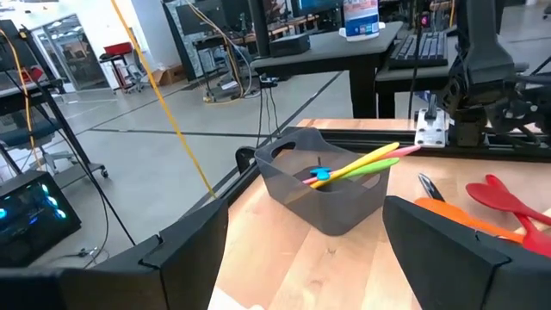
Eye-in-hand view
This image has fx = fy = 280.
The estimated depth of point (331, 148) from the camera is 19.8 inches.
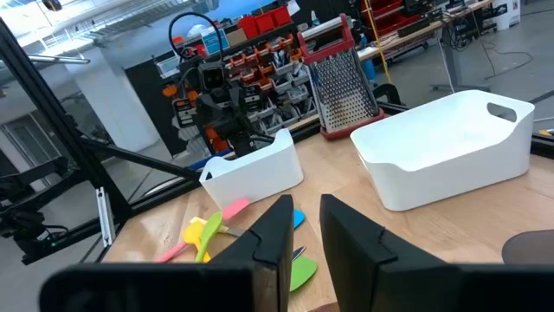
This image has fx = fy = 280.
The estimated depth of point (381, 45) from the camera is 92.6 inches.
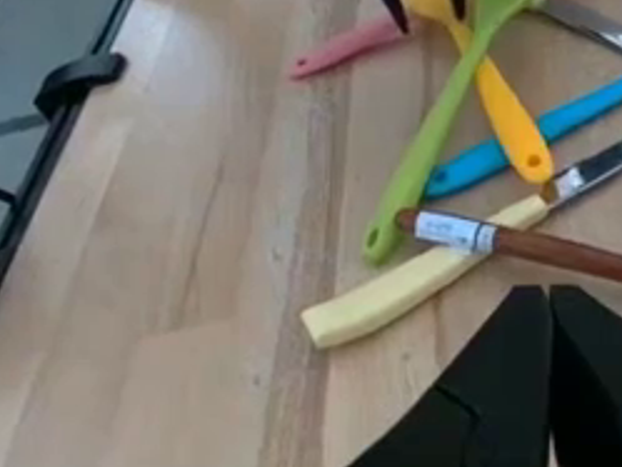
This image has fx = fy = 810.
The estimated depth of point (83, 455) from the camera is 13.8 inches.
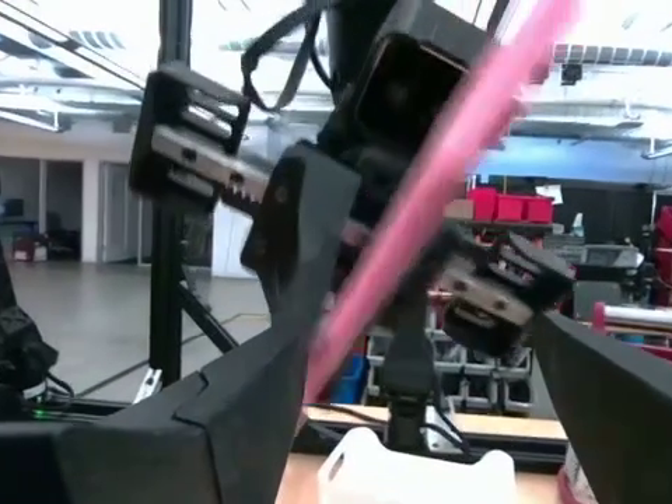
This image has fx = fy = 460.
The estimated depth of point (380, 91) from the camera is 7.1 inches.
